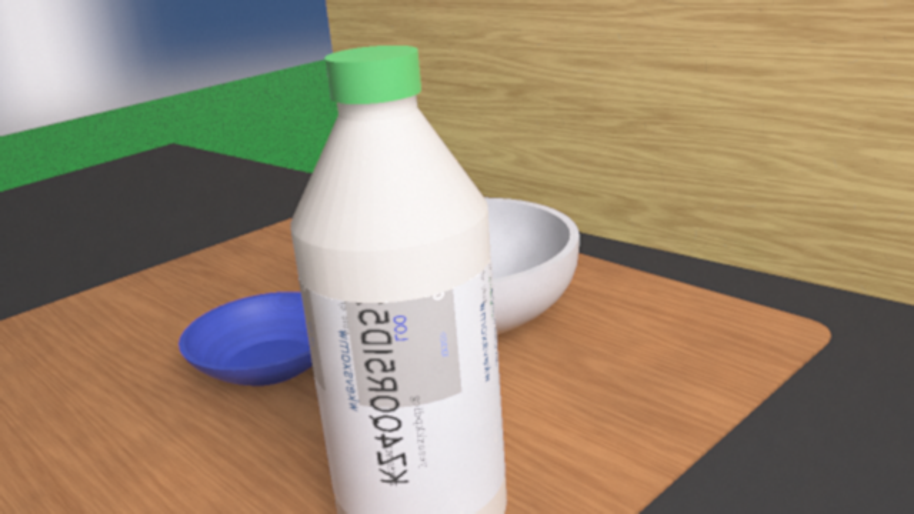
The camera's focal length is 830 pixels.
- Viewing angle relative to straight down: 67 degrees
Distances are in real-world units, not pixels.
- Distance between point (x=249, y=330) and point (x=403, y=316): 228 mm
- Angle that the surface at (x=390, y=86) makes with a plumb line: 0 degrees
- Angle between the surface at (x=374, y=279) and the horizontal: 90 degrees
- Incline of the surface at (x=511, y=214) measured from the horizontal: 86 degrees
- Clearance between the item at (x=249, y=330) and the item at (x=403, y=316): 70 mm
